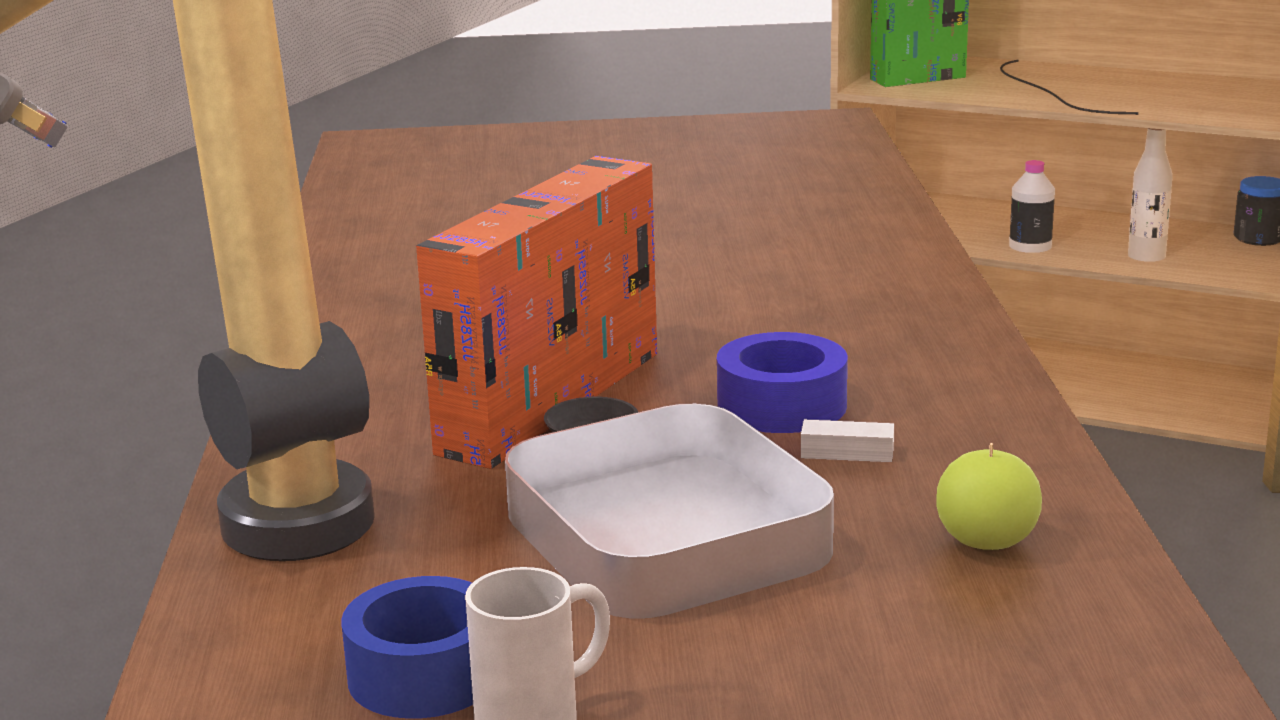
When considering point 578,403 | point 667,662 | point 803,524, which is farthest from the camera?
point 578,403

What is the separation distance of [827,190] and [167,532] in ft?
3.91

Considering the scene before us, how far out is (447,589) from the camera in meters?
1.28

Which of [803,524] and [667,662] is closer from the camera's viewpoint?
[667,662]

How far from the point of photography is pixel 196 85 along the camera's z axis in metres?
1.33

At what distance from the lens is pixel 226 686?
4.136ft

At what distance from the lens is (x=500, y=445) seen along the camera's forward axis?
156.4 centimetres

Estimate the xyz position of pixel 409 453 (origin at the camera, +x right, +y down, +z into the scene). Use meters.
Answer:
(-0.197, 0.080, 1.592)

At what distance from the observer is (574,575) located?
4.476 feet

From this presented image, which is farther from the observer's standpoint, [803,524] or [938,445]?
[938,445]

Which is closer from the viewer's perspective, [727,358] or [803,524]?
[803,524]

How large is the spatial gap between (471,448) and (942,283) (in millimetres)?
610

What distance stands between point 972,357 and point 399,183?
0.86 m

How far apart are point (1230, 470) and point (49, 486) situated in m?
1.86

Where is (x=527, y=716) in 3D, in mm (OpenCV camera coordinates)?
(-71, 225, 1171)

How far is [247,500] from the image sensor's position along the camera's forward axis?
144.1 cm

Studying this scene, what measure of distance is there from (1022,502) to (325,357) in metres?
0.53

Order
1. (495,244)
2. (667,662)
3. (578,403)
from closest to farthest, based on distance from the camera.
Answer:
(667,662)
(495,244)
(578,403)

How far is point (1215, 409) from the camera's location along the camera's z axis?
3.08 metres

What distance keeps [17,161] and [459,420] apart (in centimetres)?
298.6

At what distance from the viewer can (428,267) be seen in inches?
59.66

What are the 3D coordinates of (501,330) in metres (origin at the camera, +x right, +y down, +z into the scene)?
(-0.114, -0.024, 1.535)

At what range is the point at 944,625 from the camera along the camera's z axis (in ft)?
4.29
